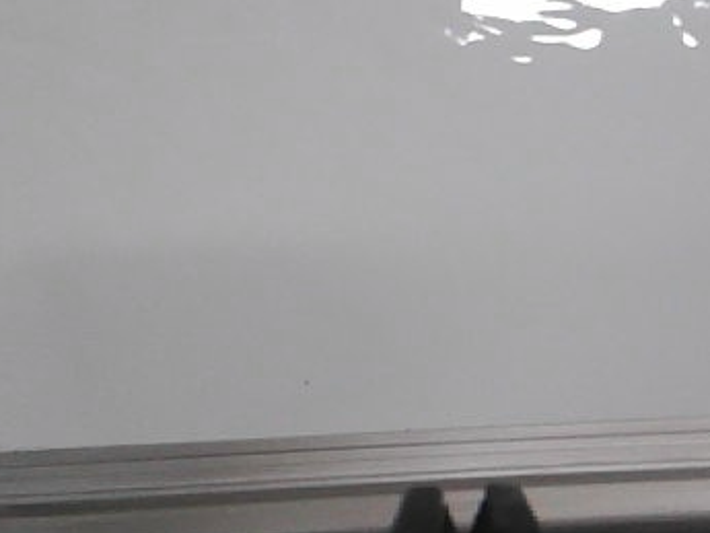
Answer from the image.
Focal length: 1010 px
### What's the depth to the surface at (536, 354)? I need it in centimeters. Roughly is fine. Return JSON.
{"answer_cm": 19}

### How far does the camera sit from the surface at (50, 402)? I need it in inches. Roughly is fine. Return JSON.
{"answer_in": 8}

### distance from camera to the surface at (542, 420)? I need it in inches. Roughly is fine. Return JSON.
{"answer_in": 7}

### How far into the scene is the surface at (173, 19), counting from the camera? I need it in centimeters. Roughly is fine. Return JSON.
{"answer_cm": 20}

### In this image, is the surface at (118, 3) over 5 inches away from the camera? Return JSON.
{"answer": true}

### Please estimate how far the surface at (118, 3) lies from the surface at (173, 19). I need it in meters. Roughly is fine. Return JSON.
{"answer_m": 0.01}

